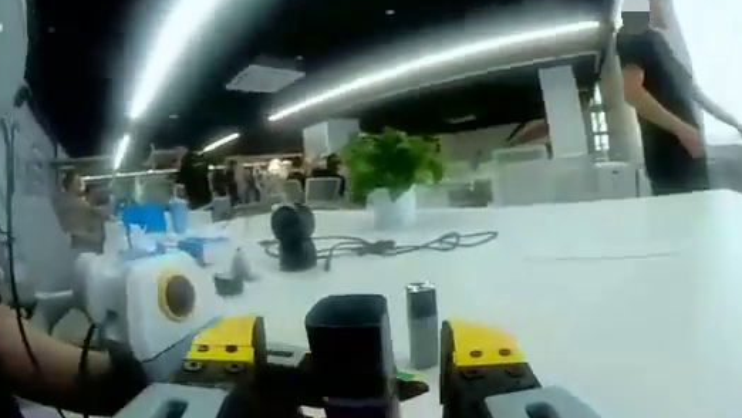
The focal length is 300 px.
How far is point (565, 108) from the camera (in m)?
4.091
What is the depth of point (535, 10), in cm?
269.5
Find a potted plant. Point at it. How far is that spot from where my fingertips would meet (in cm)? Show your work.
Where the fingertips would meet: at (389, 301), depth: about 12.8 cm
Potted plant: at (391, 169), depth: about 87.0 cm
Ahead = object depth - fingertip depth = 87.0 - 12.8 = 74.2 cm
Right of the fingertips: about 6.8 cm
Down from the fingertips: about -8.1 cm
Total distance = sqrt(ahead^2 + right^2 + down^2) = sqrt(74.2^2 + 6.8^2 + (-8.1)^2) = 74.9 cm
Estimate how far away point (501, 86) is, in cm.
468.7
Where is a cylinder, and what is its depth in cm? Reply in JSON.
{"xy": [422, 324], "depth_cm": 22.6}
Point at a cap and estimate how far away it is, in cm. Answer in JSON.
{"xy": [351, 351], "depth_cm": 8.5}
